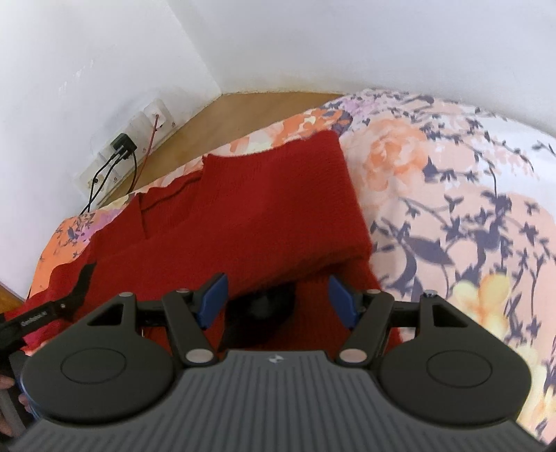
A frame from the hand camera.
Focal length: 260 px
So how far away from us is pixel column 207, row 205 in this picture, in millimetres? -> 303 millimetres
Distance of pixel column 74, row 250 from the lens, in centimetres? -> 40.2 centimetres
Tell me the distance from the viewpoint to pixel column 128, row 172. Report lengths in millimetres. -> 538 millimetres
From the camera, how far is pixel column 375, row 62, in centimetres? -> 30.9 centimetres
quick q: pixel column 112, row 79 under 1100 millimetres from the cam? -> yep
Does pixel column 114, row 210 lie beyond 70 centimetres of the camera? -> nope
